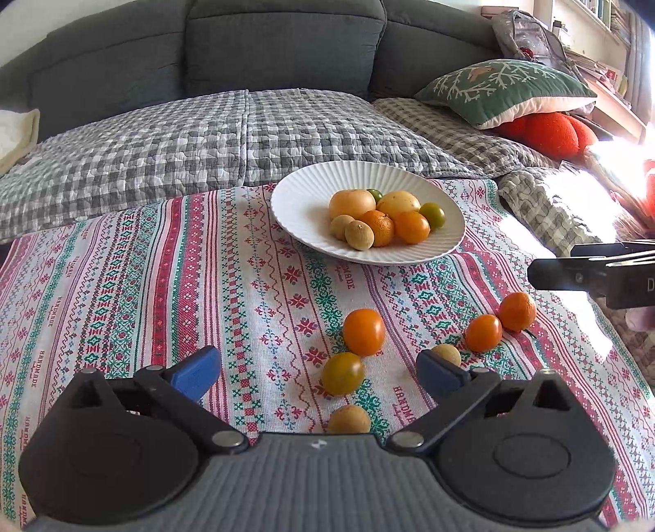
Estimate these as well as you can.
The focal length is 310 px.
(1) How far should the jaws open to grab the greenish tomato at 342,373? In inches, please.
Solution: roughly 1.2in
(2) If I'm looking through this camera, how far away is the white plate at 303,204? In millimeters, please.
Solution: roughly 337mm
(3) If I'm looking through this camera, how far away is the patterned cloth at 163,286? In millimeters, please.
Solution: roughly 259mm
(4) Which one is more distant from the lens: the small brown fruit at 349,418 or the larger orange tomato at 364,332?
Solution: the larger orange tomato
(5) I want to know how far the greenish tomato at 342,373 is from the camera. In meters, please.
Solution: roughly 0.195m
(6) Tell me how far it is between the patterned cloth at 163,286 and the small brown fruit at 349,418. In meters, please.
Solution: roughly 0.201m
